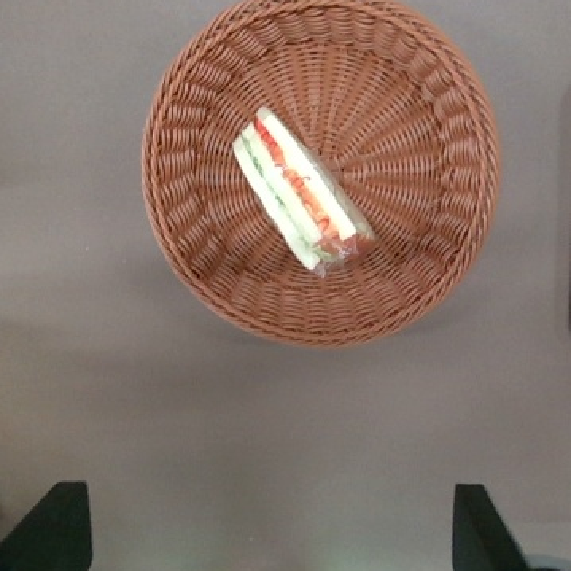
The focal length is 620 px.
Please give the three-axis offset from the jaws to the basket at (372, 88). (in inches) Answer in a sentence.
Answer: In gripper coordinates, the offset from the fingertips to the basket at (372, 88) is 2.2 inches right, 6.5 inches up and 15.3 inches forward.
